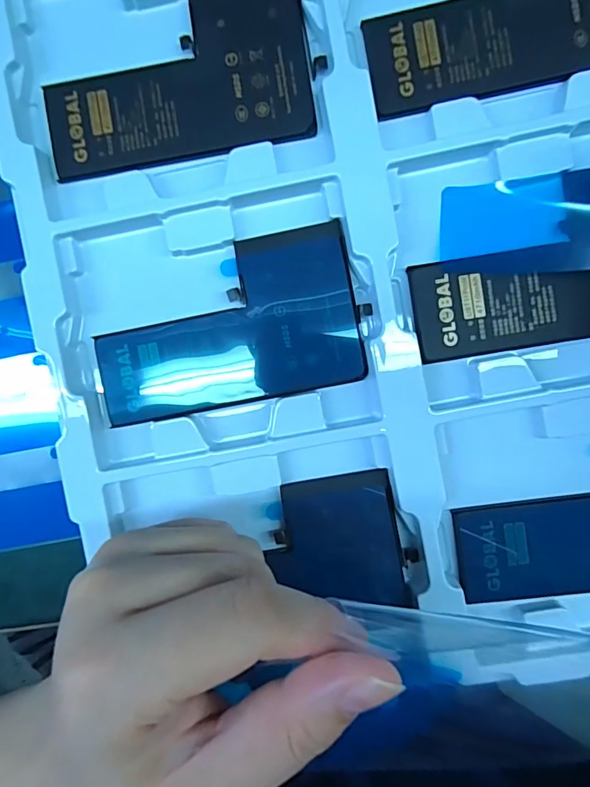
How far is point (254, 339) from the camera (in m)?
0.19
